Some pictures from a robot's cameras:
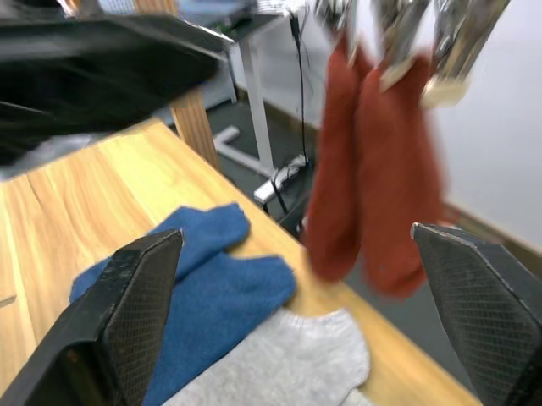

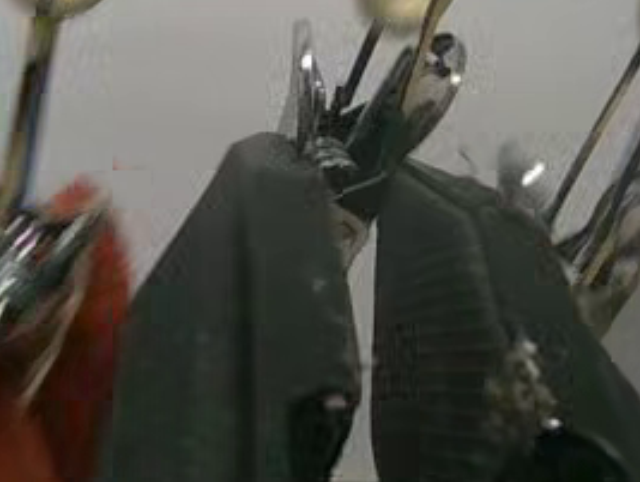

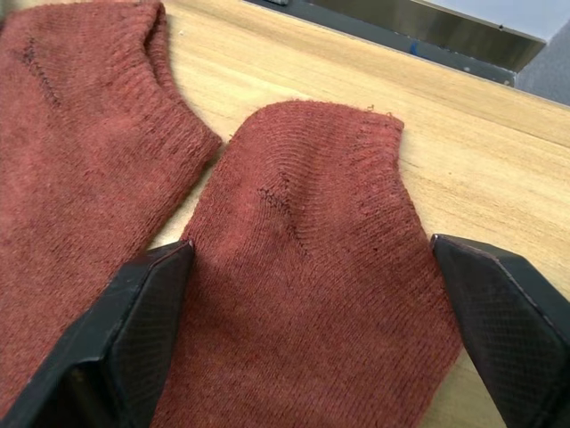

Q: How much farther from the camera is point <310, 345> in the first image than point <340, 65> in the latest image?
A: 0.107 m.
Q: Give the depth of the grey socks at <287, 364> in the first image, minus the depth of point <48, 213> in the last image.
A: 0.136 m.
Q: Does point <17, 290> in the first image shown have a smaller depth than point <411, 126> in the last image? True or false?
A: False.
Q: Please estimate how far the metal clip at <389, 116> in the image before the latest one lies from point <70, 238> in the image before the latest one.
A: Approximately 0.041 m.
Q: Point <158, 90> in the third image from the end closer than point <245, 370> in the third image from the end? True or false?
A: True.
